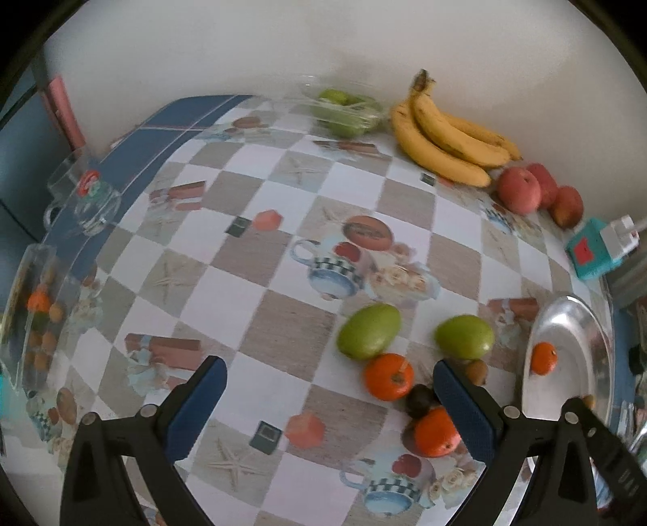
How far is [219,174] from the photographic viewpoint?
0.880 ft

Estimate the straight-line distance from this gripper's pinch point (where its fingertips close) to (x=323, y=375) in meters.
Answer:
0.065

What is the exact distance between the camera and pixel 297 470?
15.0 centimetres

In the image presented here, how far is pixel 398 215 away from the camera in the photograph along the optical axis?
253mm

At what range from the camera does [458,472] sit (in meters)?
0.148

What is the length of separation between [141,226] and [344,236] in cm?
24.6

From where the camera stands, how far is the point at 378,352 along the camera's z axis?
171 millimetres

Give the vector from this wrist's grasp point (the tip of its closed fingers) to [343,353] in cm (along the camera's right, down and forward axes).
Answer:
(1.2, 1.5, 4.8)

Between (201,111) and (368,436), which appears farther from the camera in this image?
(201,111)

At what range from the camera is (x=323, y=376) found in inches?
7.27

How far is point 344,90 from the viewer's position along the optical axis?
1.104 ft

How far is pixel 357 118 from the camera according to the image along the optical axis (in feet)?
0.896

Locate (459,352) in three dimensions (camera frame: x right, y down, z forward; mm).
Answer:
(106, 54, 175)

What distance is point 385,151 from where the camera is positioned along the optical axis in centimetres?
30.8

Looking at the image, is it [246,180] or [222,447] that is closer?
[222,447]

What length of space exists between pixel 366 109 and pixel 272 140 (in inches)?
5.55

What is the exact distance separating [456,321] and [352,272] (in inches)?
3.96

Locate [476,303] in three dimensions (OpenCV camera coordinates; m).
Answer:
(0.149, 0.018, 0.217)

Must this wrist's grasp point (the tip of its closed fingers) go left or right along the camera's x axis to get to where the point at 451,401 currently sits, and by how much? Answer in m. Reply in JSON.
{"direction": "right", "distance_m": 0.051}

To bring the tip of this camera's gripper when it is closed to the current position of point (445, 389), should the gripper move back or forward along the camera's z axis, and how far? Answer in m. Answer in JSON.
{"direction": "back", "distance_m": 0.039}

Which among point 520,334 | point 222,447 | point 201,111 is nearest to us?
point 222,447

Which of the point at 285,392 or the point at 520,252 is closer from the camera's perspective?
the point at 285,392

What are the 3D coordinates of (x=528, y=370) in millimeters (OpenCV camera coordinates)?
(178, 75, 158)

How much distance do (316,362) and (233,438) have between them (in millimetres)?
94

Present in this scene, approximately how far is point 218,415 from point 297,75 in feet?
1.687

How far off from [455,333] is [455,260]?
9.2 cm

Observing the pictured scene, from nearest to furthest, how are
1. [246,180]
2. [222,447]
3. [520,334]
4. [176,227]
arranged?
[222,447] < [520,334] < [176,227] < [246,180]
